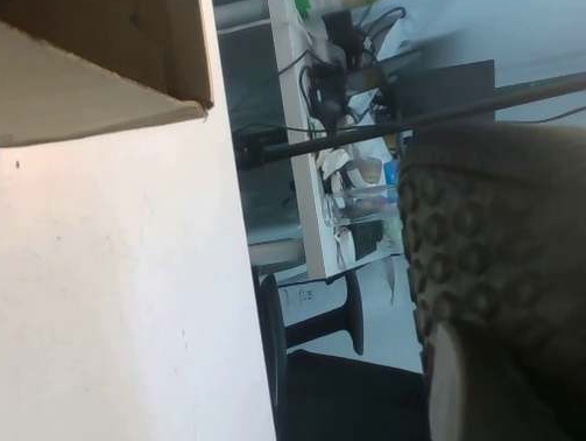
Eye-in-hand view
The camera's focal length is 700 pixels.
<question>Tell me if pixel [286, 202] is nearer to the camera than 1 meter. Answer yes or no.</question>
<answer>No</answer>
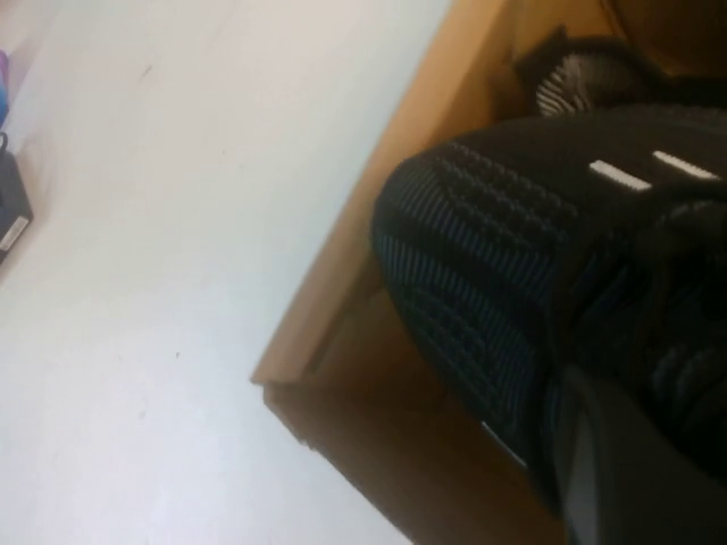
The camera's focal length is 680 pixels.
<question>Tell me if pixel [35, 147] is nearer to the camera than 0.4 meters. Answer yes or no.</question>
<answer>No</answer>
